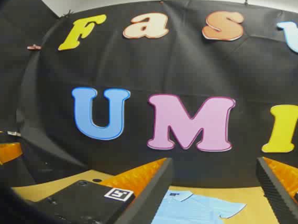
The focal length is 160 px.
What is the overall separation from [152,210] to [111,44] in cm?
84.0

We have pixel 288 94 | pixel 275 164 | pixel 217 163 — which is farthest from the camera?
pixel 217 163

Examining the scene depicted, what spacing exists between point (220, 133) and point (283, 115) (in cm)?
30.8

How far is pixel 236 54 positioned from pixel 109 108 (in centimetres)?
68.5

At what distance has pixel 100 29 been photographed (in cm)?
72.2

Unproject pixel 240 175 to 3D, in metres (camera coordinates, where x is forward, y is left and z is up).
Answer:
(0.626, -0.412, -0.371)

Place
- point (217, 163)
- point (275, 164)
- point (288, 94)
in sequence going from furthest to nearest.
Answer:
point (217, 163), point (288, 94), point (275, 164)

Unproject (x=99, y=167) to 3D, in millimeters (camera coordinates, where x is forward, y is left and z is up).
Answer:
(920, 368, -394)

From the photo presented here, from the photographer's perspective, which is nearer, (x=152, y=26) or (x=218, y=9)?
(x=218, y=9)

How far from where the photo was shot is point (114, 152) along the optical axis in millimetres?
844

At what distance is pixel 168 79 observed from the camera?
675 millimetres

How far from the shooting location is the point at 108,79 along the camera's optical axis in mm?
788

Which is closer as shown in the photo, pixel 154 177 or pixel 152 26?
pixel 154 177

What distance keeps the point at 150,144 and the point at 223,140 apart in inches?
13.27

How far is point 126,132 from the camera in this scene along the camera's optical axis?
0.792 m

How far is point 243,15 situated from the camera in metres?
0.525

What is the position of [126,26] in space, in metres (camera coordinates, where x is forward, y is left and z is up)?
(0.735, 0.177, 0.505)

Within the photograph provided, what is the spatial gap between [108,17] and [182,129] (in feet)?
2.588

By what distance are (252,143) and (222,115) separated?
8.20 inches

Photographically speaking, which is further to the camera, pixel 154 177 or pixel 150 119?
pixel 150 119

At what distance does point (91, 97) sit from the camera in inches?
31.85

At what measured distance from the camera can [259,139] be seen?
56.3 centimetres

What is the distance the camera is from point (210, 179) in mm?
684
